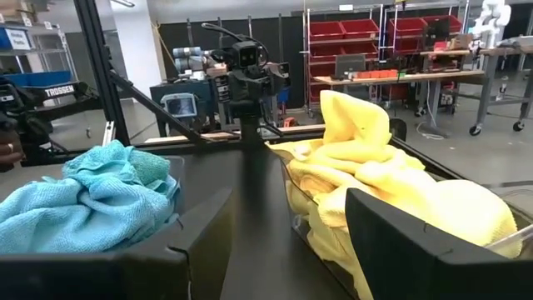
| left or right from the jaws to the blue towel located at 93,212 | left |
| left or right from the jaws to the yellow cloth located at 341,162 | right |
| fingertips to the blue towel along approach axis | 15 centimeters |
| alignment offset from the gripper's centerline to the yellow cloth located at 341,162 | 8 centimeters right / 7 centimeters down |
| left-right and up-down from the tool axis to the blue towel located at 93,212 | 20 centimeters left / 11 centimeters down |
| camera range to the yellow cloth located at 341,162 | 33 centimeters |
